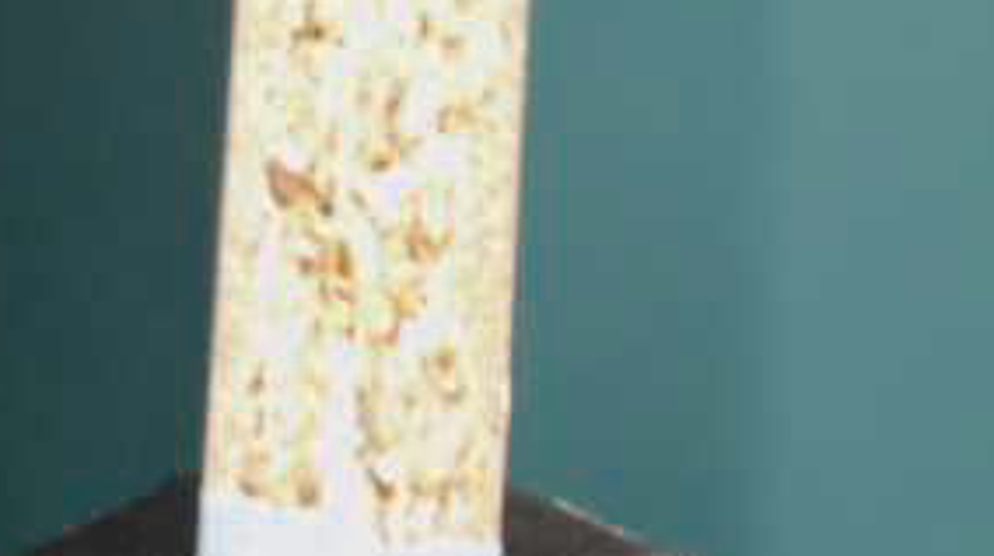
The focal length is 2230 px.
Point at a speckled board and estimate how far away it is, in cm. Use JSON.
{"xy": [376, 85], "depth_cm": 12.3}
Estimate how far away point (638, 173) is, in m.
0.177
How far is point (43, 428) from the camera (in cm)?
18.2
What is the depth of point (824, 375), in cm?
17.3
